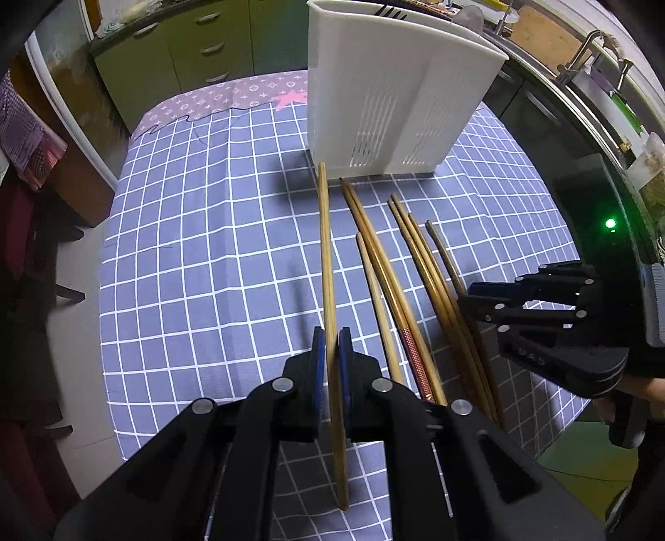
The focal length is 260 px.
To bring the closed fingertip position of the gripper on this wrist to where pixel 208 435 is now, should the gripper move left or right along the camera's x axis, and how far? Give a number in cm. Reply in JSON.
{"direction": "left", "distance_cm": 3.4}

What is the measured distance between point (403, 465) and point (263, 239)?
192 mm

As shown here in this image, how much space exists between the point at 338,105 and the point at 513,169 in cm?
29.5

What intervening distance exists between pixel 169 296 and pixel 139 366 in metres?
0.069

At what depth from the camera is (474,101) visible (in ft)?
0.492

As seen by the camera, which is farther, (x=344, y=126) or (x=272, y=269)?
(x=272, y=269)

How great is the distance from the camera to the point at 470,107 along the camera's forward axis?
157mm

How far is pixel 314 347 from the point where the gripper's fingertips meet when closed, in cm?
2.8

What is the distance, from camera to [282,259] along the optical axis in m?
0.203

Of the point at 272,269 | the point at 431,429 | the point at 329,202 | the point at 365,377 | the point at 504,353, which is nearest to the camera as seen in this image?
the point at 431,429

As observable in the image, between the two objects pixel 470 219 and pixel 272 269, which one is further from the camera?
pixel 470 219

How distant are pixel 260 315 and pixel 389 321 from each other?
100 millimetres

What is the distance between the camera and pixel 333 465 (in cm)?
15.2

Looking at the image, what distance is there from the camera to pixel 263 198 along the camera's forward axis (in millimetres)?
221

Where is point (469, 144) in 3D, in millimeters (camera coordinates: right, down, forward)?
(194, -178, 284)

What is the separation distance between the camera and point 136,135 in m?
0.246

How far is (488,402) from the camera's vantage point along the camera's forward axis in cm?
17.3

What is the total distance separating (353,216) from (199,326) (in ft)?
0.523

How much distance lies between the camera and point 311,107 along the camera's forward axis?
0.567ft

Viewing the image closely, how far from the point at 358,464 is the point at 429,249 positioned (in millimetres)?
190

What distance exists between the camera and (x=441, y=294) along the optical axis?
20.3 centimetres

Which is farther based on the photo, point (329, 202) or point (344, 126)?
point (329, 202)

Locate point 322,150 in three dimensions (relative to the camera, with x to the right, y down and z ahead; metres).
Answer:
(-0.006, -0.100, 0.193)

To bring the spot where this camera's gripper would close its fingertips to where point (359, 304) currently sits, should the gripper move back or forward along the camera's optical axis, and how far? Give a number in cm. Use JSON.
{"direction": "forward", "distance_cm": 6.6}

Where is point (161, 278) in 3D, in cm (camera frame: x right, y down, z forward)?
(-14.7, 0.5, 18.8)

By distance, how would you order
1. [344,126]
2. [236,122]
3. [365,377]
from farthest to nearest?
[236,122]
[344,126]
[365,377]

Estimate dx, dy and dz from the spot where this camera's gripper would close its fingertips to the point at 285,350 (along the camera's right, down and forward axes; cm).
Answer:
(-3.2, 2.2, 5.0)
